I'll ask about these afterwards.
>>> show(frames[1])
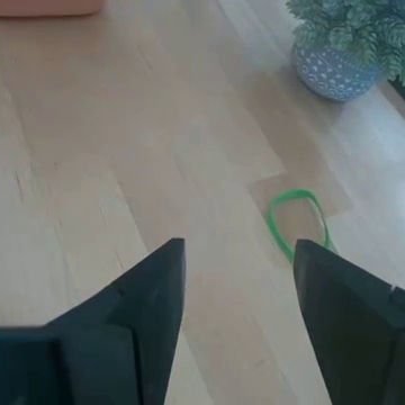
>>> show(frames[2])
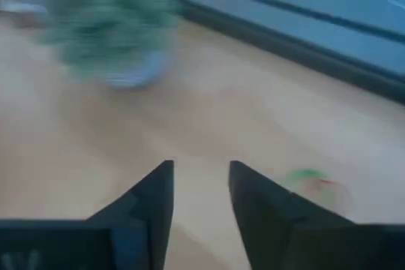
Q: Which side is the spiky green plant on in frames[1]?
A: Right
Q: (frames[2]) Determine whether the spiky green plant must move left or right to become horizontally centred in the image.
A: Right
